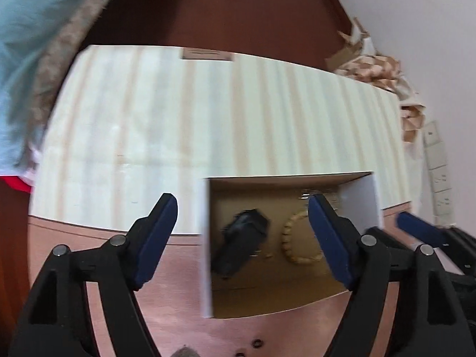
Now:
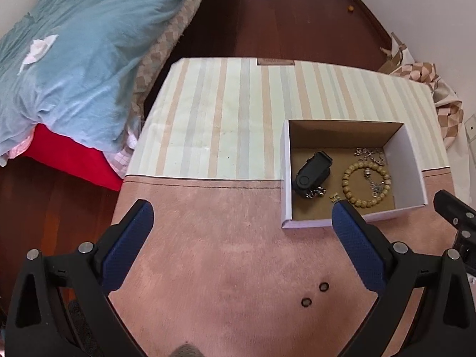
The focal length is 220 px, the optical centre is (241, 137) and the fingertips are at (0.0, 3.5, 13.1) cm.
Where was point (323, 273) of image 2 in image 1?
[255, 331]
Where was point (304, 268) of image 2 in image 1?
[233, 329]
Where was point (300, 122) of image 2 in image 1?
[226, 180]
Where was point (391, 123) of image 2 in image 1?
[355, 173]
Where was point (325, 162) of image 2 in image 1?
[257, 237]
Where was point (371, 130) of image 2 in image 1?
[324, 180]
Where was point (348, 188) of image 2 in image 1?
[288, 245]
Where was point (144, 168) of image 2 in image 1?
[43, 208]
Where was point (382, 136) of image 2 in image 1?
[339, 180]
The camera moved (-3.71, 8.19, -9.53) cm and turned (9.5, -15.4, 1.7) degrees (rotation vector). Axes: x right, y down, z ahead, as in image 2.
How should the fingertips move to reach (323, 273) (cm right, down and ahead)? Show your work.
Match in image 1: (255, 331)
Lens distortion: too large to triangulate
Depth ≈ 22.5 cm
Right of the camera ≈ 10.4 cm
Down from the camera ≈ 17.3 cm
Offset = (right, down, depth) - fingertips = (10.4, 17.3, 22.5) - (0.0, 3.5, 13.1) = (10.4, 13.8, 9.4) cm
Between the fingers? no
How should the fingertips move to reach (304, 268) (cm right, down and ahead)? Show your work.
Match in image 1: (233, 329)
Lens distortion: too large to triangulate
Depth ≈ 23.2 cm
Right of the camera ≈ 7.9 cm
Down from the camera ≈ 16.5 cm
Offset = (right, down, depth) - fingertips = (7.9, 16.5, 23.2) - (0.0, 3.5, 13.1) = (7.9, 13.0, 10.1) cm
Between the fingers? no
